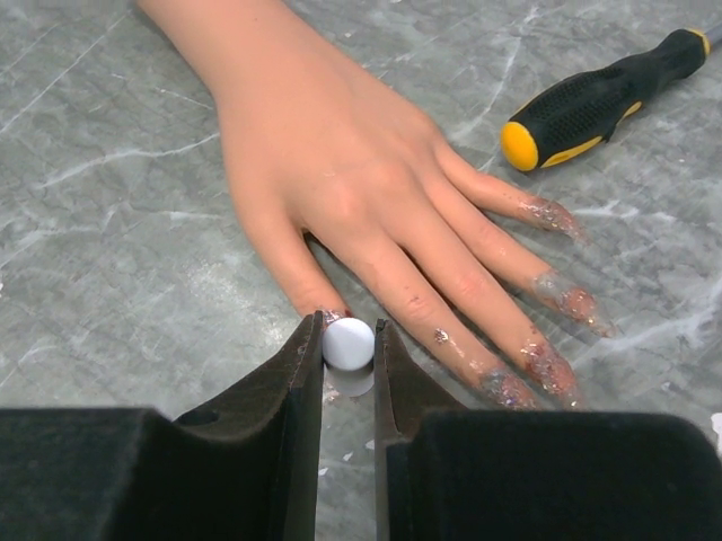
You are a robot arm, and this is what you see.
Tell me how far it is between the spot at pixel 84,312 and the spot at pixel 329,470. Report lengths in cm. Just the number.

11.7

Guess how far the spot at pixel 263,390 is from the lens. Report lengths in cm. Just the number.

9.0

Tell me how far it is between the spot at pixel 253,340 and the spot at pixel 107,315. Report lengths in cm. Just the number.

6.0

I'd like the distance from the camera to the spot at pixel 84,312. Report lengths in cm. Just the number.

19.8

